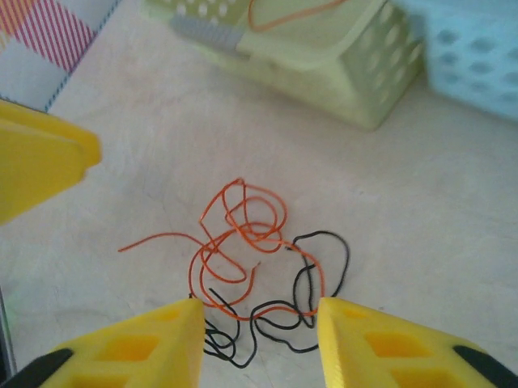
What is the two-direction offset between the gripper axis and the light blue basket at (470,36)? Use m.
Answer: 0.084 meters to the right and 0.074 meters up.
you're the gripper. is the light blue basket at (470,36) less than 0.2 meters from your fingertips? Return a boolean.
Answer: true
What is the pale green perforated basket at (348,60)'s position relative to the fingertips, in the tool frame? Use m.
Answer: 0.039 meters to the right, 0.064 meters up and 0.084 meters forward.
